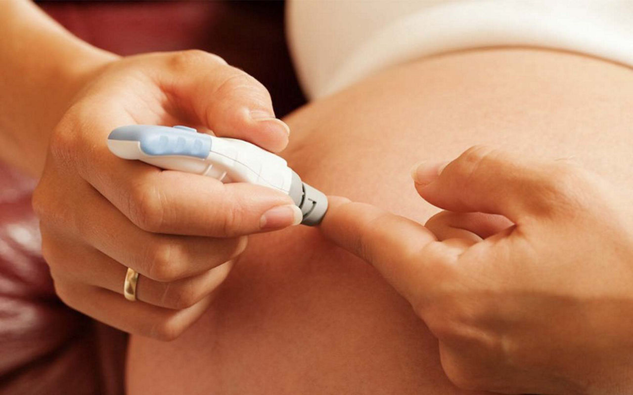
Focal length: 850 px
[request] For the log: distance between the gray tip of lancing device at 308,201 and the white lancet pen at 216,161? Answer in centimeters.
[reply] ~5.7 centimeters
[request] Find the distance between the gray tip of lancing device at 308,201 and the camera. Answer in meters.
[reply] Looks like 0.360 meters.
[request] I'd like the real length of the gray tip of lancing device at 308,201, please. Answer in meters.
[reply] close to 0.025 meters
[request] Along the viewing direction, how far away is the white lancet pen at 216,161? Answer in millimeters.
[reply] 317 millimeters.
